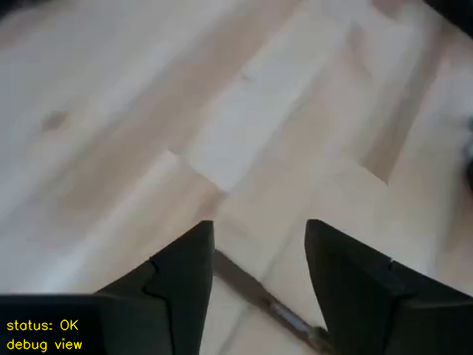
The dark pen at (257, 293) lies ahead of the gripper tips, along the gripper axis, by 0.043 metres.
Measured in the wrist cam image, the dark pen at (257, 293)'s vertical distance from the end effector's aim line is 0.059 metres down.
